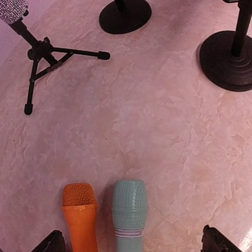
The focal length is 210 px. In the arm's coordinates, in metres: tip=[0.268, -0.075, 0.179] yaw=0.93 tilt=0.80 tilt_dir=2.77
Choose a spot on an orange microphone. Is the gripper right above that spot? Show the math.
Orange microphone: pixel (81, 232)
Going straight down, the gripper lands at: (168, 215)
Gap right in the picture ~ -0.106 m
Gap up in the picture ~ -0.020 m
Picture right, in the arm's axes = (cos(yaw), sin(yaw)) = (cos(0.93), sin(0.93)) = (0.598, 0.802)
Picture up, in the arm's axes = (-sin(yaw), cos(yaw)) = (-0.802, 0.598)
Move = gap right * picture right + gap up * picture up = -0.106 * (0.598, 0.802) + (-0.020) * (-0.802, 0.598) = (-0.047, -0.097) m
Target = tip + move = (0.268, -0.075) + (-0.047, -0.097) = (0.221, -0.172) m
Distance to move = sqrt((-0.047)**2 + (-0.097)**2) = 0.108 m
Lined up (within 0.02 m)? 0.108 >= 0.02, so no
